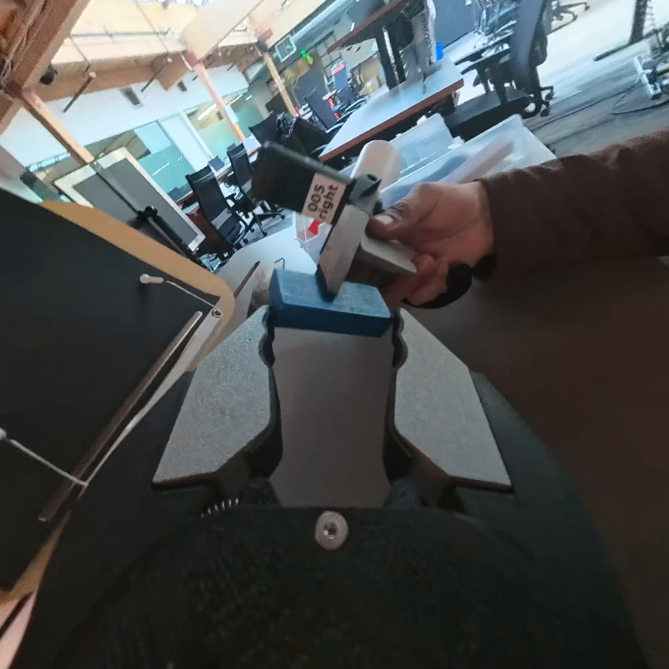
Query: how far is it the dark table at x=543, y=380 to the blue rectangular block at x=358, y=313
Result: The distance is about 16.5 centimeters.
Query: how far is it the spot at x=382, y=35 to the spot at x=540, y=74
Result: The distance is about 229.7 centimeters.
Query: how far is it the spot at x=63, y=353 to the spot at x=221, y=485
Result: The distance is about 28.4 centimeters.
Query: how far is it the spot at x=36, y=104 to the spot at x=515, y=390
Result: The distance is about 683.6 centimeters.
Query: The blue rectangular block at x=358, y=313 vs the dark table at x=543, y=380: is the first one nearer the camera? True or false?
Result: True.
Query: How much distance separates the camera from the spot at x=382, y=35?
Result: Its depth is about 203.1 centimeters.
